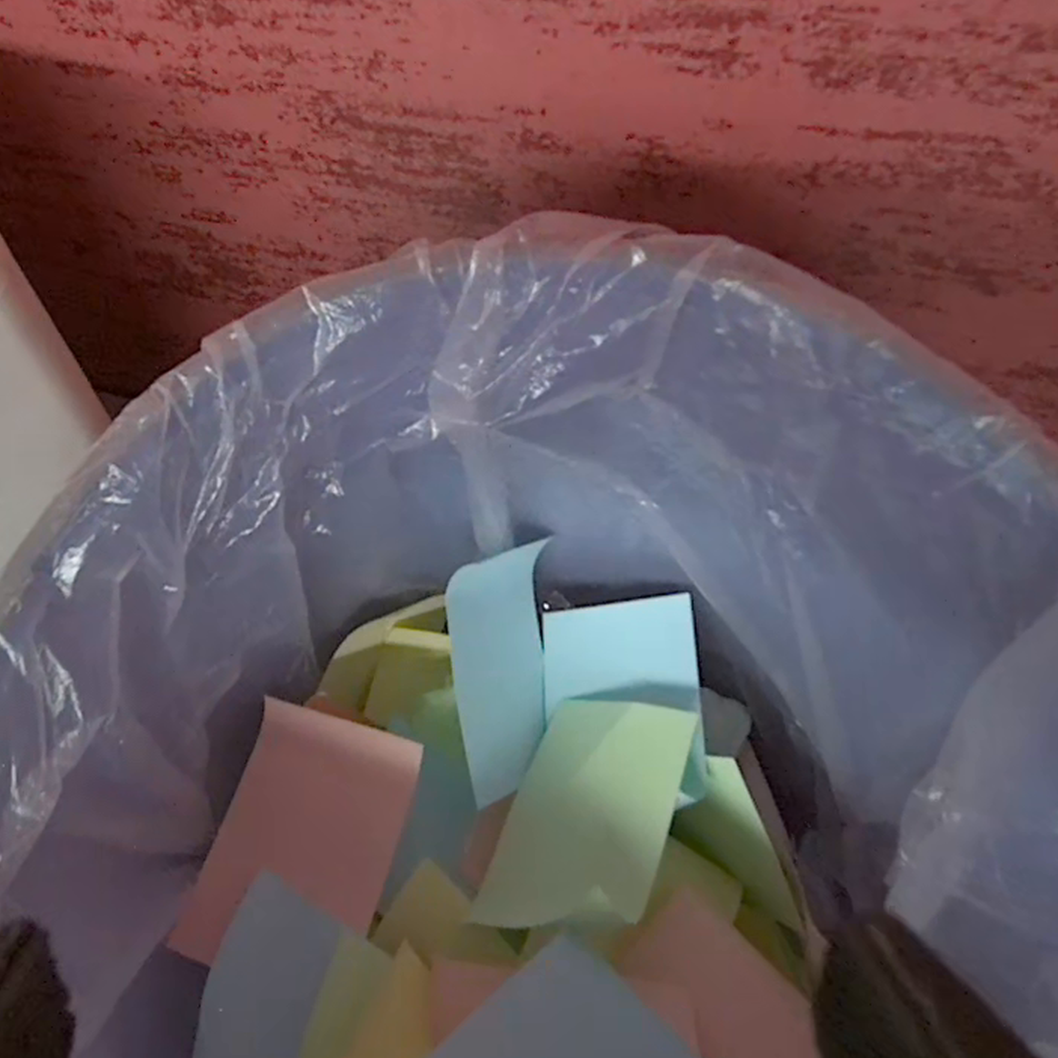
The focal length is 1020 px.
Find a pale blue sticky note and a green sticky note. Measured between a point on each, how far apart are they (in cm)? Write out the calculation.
Pale blue sticky note: at (495, 609), depth ≈ 32.2 cm
Green sticky note: at (585, 835), depth ≈ 29.8 cm
Offset across the image ≈ 6.3 cm
Depth offset = 32.2 − 29.8 = 2.4 cm
Total distance = √(offset across the image² + depth offset²) = √(6.3² + 2.4²) = 6.7 cm
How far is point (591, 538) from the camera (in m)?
0.320
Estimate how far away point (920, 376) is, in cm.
22.0
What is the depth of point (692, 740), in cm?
30.6
